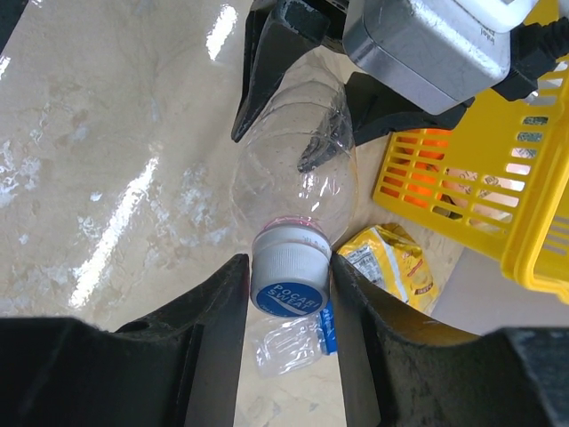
how far is the hand from the whitish cap at the finger tips
I need it in mm. Tell me briefly.
About 25 millimetres straight-line.
